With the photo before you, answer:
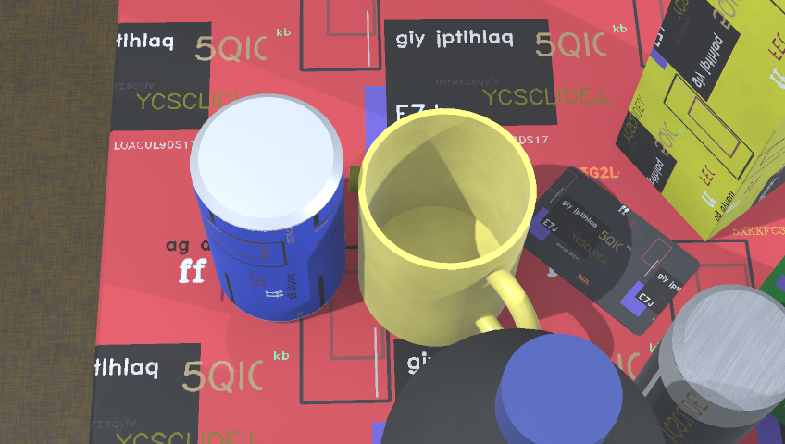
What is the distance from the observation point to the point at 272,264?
1.904 ft

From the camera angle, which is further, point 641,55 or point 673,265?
point 641,55

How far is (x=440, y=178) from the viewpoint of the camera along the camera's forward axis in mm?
648

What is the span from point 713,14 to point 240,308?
269 millimetres

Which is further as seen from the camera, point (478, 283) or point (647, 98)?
point (647, 98)

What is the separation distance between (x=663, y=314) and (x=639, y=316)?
0.013m

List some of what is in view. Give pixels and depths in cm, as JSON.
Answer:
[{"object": "card", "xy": [607, 251], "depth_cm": 67.4}, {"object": "mug", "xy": [444, 215], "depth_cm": 67.6}]

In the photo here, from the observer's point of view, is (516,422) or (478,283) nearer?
(516,422)

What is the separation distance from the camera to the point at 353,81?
0.712m

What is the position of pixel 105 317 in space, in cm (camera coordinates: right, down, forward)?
(-14.4, 4.8, 65.3)

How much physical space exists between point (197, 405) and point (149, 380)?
0.027m

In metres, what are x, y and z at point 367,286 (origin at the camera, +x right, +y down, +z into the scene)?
(-0.012, 0.031, 0.633)

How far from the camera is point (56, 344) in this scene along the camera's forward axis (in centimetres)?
157.4

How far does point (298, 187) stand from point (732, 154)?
0.206 m

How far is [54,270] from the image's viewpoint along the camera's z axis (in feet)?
5.292

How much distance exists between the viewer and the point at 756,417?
0.521 meters

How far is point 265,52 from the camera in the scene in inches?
28.29

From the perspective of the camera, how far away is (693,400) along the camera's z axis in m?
0.518
